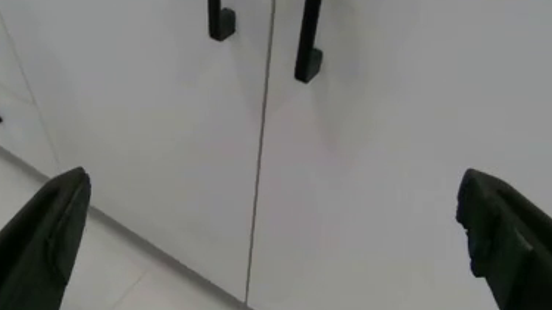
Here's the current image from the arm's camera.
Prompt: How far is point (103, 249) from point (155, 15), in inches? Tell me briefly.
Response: Between point (103, 249) and point (155, 15), the distance is 23.4 inches.

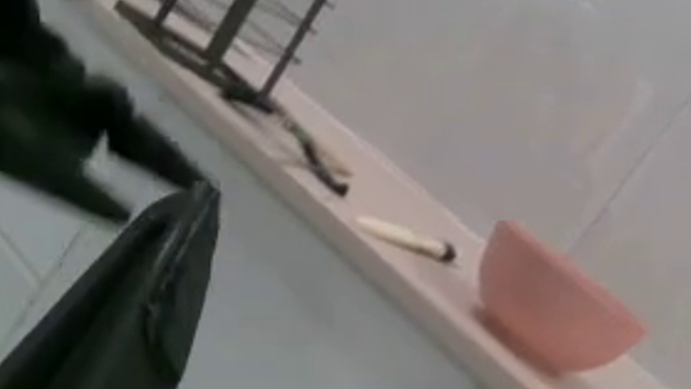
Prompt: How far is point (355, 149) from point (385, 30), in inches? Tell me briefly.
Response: Between point (355, 149) and point (385, 30), the distance is 12.9 inches.

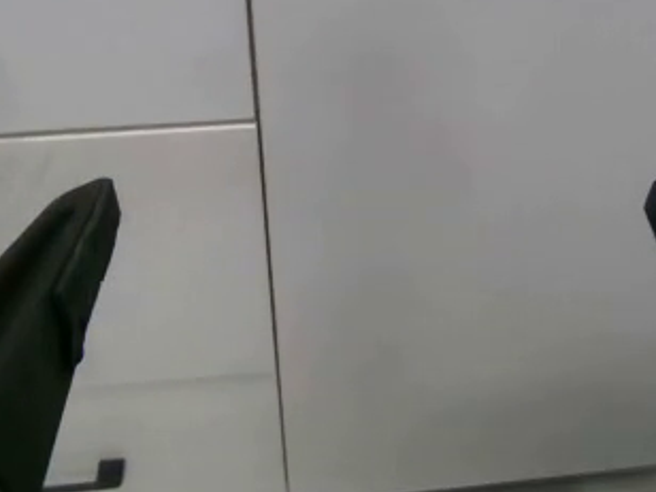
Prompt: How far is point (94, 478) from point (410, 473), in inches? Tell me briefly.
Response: Between point (94, 478) and point (410, 473), the distance is 11.2 inches.

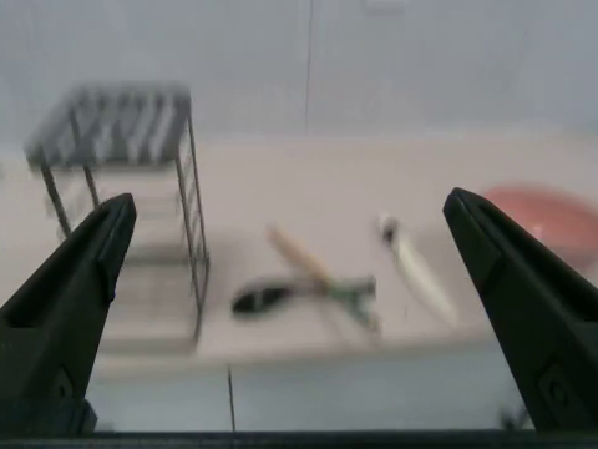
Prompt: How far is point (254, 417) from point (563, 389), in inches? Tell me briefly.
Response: Between point (254, 417) and point (563, 389), the distance is 16.8 inches.

